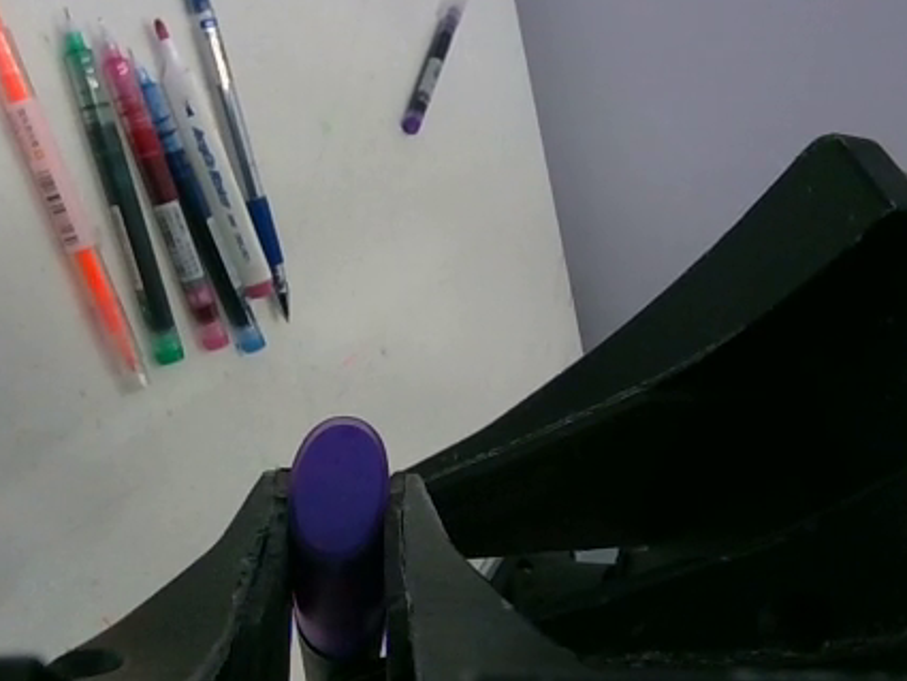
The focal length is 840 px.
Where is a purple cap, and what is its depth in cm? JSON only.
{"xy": [340, 553], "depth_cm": 12.3}
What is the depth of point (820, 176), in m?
0.134
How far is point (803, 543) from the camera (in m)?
0.116
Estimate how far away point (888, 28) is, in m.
0.583
